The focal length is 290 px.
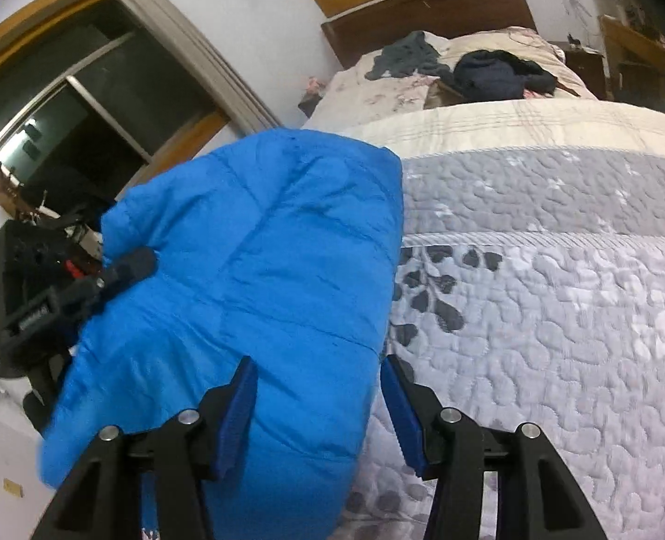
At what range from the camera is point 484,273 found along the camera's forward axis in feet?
0.705

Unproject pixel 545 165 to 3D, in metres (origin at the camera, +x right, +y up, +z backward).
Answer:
(0.233, 0.118, -0.233)

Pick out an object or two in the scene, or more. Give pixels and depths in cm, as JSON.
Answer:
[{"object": "grey quilted bedspread", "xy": [550, 296], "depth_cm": 17.0}]

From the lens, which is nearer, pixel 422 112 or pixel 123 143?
pixel 422 112

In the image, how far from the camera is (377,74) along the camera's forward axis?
160.5 cm

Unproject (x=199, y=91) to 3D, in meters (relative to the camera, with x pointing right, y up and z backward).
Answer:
(-0.911, 1.288, -1.573)

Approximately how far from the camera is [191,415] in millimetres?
69

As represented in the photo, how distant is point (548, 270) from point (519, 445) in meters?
0.181

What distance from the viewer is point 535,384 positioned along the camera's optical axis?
146 mm

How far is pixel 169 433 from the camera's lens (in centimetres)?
6.1

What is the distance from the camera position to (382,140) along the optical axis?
1.416 feet

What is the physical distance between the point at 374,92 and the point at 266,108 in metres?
0.804

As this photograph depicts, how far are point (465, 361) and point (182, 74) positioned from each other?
222.5cm

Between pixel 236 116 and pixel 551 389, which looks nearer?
pixel 551 389

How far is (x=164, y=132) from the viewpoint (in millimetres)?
1466

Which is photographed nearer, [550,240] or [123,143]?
[550,240]

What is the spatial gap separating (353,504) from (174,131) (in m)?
2.034

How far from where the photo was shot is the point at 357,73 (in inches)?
71.43
